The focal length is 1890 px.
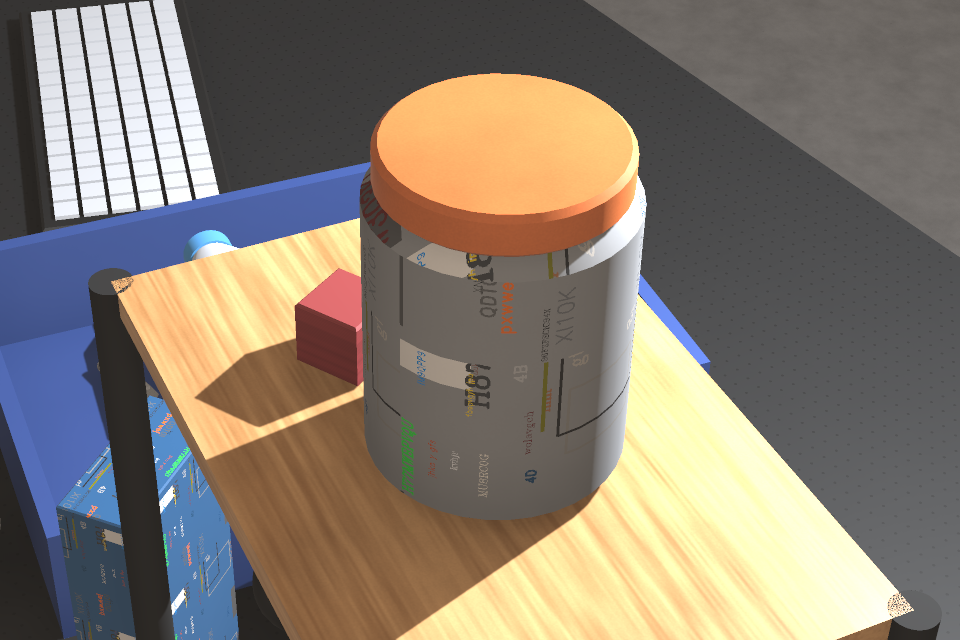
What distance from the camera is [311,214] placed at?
4.002 ft

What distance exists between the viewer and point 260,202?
1198 millimetres

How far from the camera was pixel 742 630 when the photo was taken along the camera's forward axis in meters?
0.58

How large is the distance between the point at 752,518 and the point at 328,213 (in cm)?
65.1

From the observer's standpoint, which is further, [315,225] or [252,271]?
[315,225]

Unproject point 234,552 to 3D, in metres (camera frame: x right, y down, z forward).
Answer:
(-0.132, 0.125, 1.013)

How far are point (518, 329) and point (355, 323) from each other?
107 mm

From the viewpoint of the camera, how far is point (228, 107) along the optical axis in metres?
1.41

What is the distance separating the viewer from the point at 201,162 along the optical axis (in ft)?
4.34

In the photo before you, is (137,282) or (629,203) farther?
(137,282)

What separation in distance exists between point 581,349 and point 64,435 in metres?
0.62

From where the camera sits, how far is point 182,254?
119.8cm

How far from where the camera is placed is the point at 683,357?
2.229 ft

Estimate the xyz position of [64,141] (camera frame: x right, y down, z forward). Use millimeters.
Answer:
(-295, -127, 1341)

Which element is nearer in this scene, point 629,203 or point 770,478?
point 629,203

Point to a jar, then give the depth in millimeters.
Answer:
[499,293], 547 millimeters

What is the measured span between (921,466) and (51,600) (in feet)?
1.66

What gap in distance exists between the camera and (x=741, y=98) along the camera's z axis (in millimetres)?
2951
